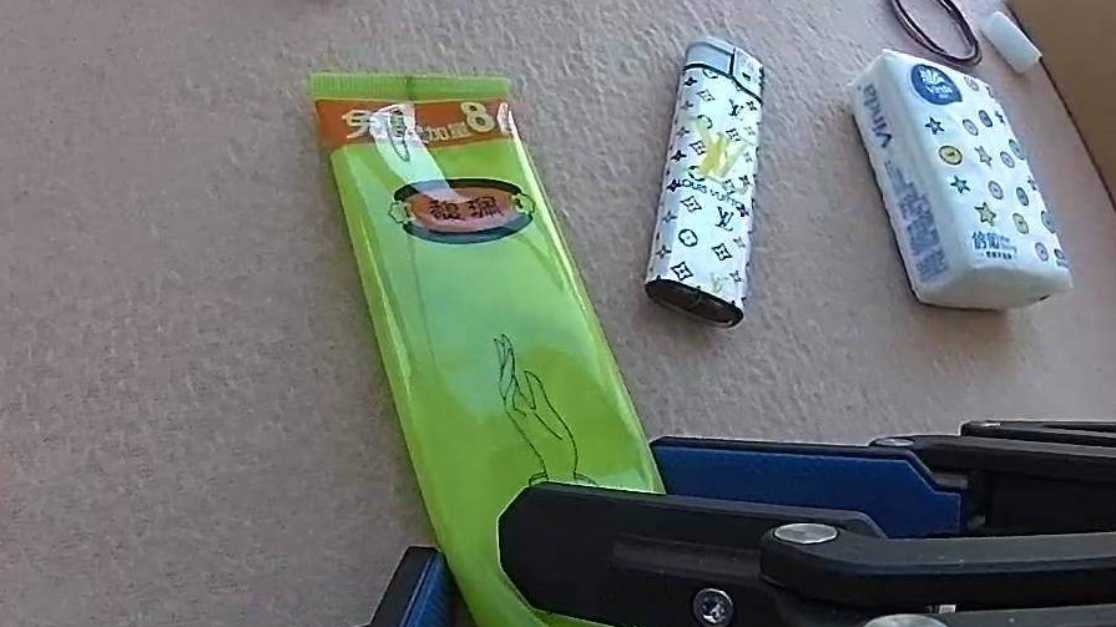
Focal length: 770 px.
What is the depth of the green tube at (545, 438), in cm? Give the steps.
Physical size ≈ 4.0 cm
Edge pixels: (417, 481), (633, 409)
Apparent size = √((633 - 417)² + (481 - 409)²) = 228 px
Distance = focal length · physical size / apparent size = 770 · 4.0 / 228 = 13.5 cm
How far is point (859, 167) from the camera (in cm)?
21.4
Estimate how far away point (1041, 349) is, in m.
0.224
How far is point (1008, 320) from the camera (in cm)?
22.0
